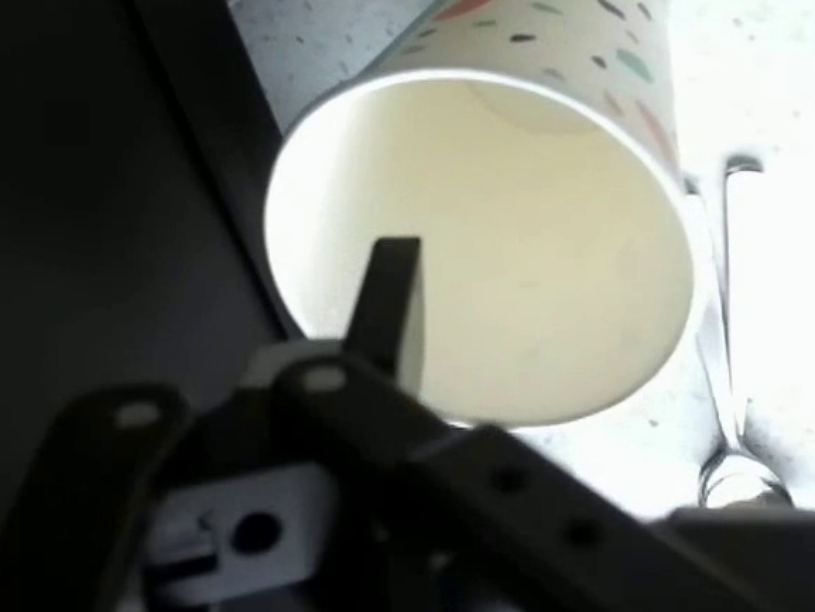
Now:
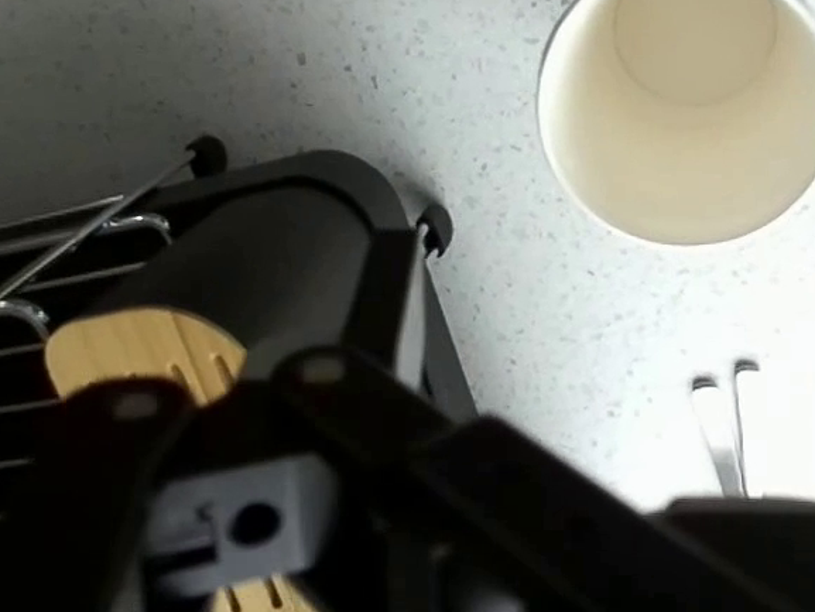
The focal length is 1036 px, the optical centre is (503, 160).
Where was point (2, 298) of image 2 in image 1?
out of view
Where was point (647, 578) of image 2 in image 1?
on the gripper
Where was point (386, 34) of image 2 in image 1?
out of view
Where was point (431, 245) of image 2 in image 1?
out of view
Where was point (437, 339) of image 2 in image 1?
[236, 112]
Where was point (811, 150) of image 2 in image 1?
out of view
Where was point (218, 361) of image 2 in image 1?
out of view
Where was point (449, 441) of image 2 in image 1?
on the gripper
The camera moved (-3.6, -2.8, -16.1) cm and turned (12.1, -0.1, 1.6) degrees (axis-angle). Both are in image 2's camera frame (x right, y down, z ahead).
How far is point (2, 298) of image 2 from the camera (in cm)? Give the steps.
Match in image 1: out of view, so can't triangulate
Depth by eye: about 32.3 cm
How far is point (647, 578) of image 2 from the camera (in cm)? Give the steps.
Match in image 1: it moves with the camera, so can't triangulate
Depth by eye: about 7.7 cm
